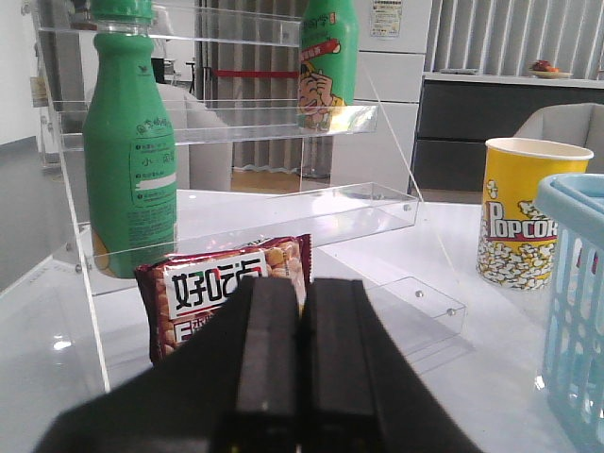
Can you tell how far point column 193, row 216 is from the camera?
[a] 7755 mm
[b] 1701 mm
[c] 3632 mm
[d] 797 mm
d
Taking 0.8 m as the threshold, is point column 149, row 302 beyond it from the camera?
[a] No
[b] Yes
a
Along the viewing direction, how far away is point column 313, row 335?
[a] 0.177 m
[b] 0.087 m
b
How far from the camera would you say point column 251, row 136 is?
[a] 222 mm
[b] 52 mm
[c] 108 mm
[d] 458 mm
d
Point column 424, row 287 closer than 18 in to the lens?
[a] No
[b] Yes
a
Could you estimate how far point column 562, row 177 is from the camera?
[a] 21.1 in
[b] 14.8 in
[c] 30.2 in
b
